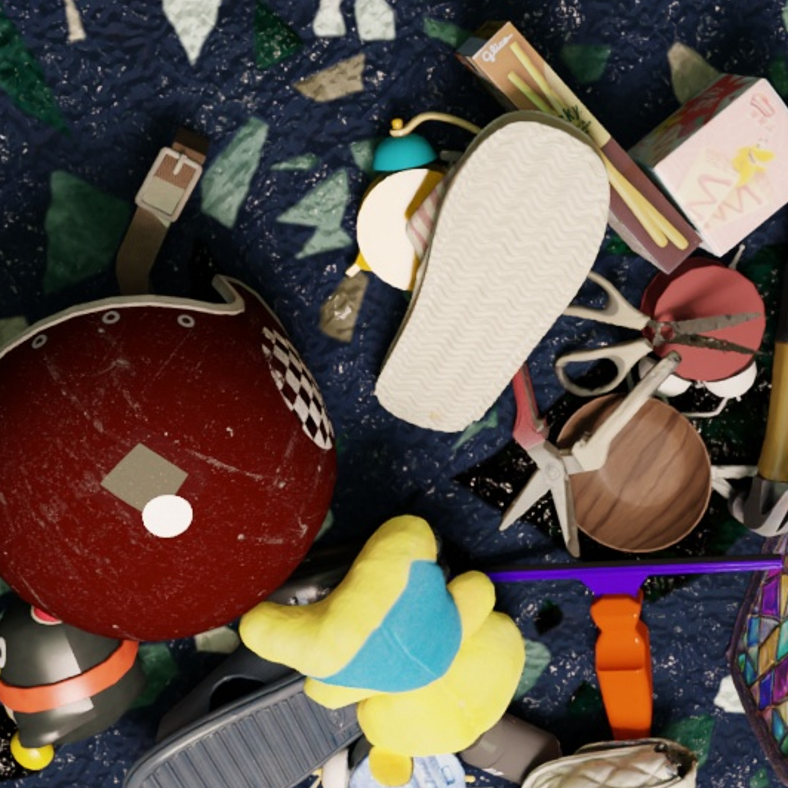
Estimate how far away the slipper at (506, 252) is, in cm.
89.9
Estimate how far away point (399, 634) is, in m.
0.883
